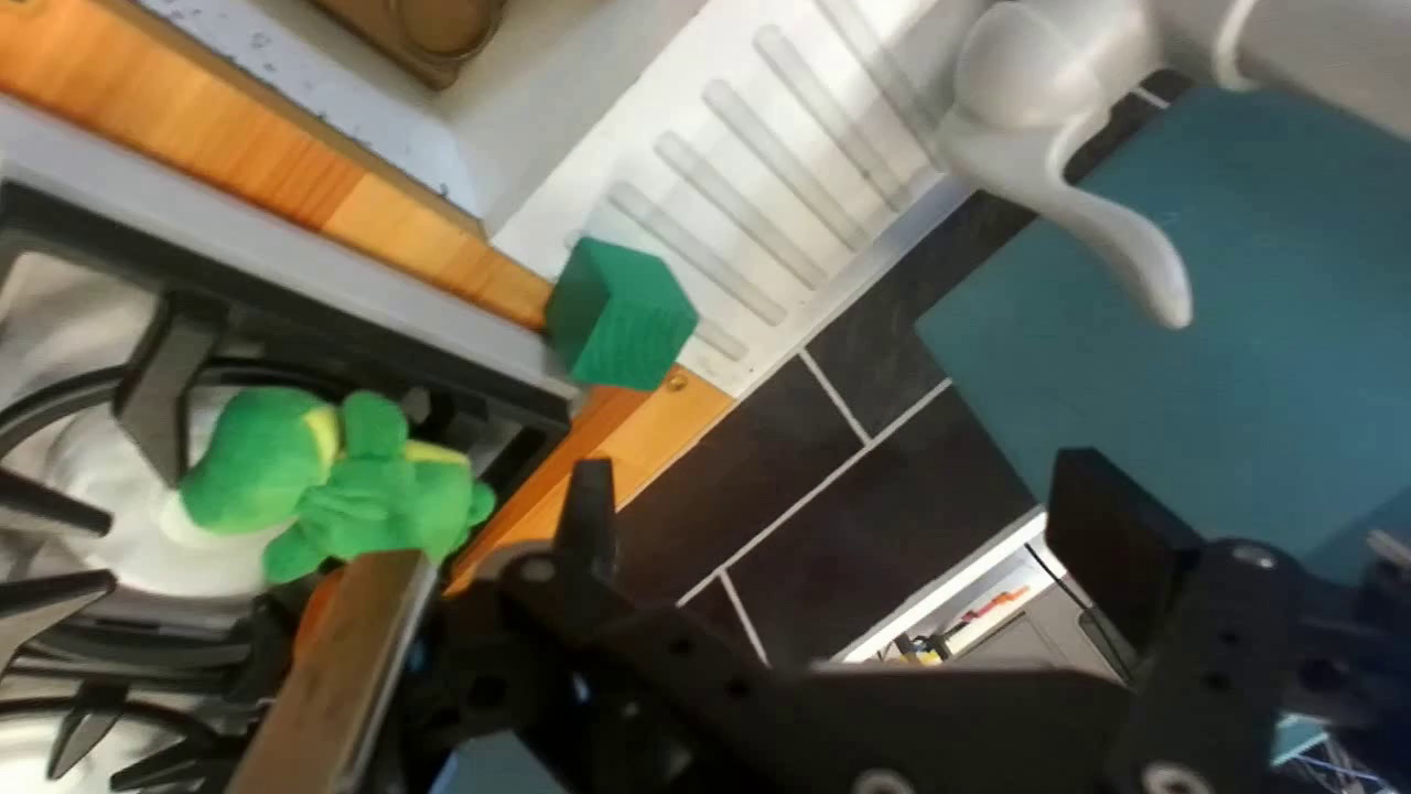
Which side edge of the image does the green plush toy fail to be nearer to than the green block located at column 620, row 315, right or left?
right
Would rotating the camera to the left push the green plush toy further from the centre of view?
no
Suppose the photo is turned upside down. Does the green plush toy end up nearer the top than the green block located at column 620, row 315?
yes
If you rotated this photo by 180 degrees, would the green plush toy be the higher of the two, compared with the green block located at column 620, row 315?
yes
